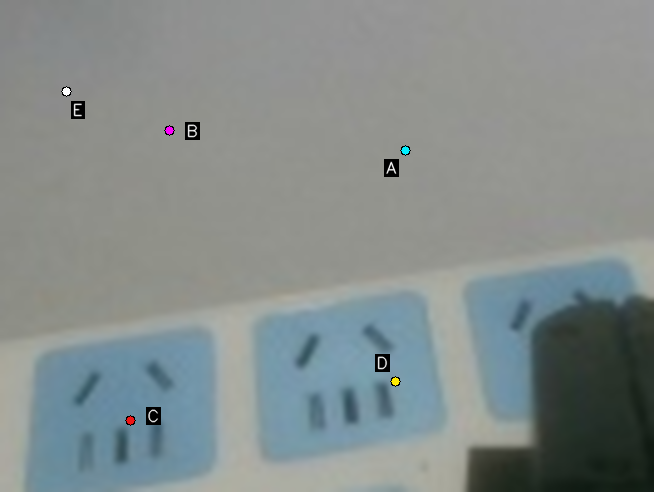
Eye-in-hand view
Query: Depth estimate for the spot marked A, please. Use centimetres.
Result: 28.2
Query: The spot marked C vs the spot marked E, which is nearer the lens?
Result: spot marked C
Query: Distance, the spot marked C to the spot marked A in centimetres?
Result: 11.2
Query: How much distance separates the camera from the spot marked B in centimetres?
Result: 30.1
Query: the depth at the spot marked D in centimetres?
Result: 20.0
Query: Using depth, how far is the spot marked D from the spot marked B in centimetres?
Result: 12.7
